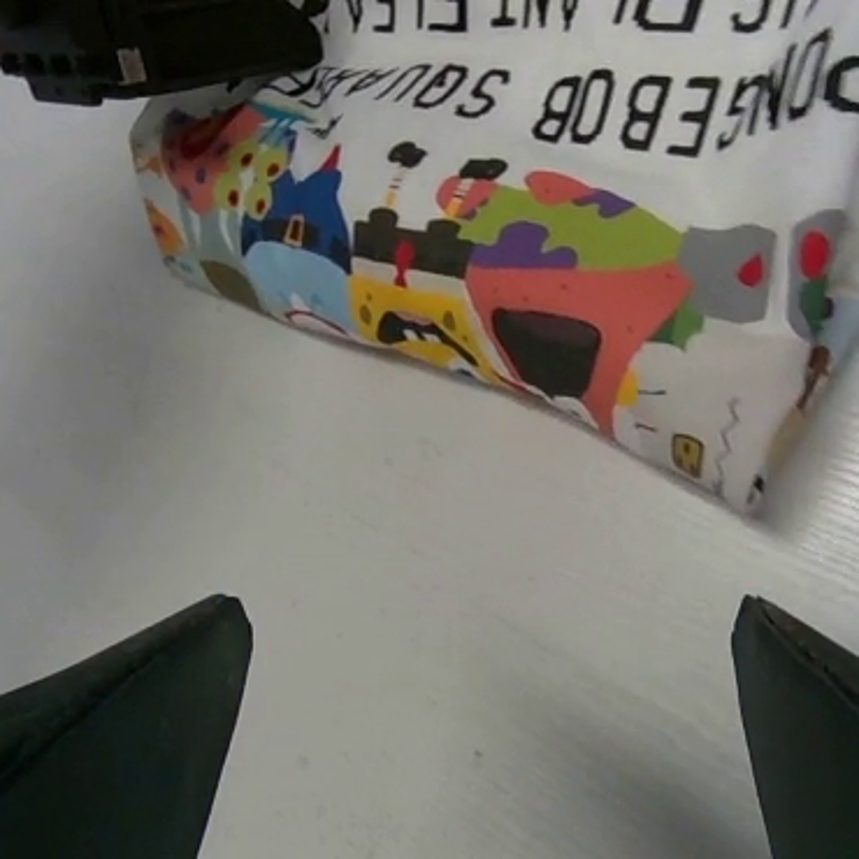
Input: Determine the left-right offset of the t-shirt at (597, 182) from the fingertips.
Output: 2.4 cm to the right
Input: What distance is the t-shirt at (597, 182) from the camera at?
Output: about 24.8 cm
